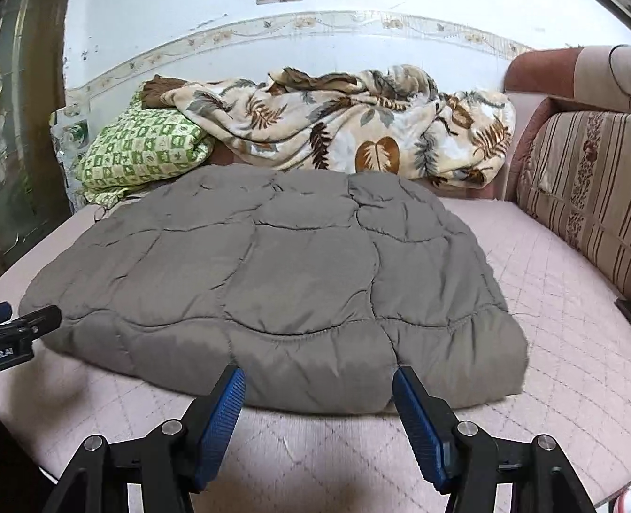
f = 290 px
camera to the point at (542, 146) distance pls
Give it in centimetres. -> I'd estimate 56 cm.
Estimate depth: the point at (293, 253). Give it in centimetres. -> Its depth is about 21 cm.
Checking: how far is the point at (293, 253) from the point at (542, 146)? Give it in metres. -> roughly 0.77 m
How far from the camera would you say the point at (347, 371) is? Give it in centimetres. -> Around 16 cm.
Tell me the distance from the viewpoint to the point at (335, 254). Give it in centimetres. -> 22 cm or so.
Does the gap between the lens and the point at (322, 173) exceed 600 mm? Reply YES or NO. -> NO.
